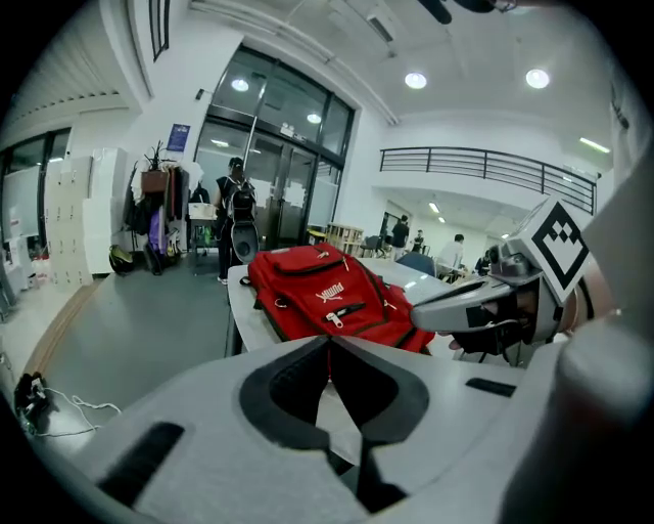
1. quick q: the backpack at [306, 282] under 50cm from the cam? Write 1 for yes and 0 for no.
1
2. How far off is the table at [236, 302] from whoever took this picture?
33cm.
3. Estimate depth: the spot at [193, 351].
76cm.
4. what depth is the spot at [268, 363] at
6cm.
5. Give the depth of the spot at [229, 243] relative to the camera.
154cm.
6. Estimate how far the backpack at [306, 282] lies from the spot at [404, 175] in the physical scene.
461cm.
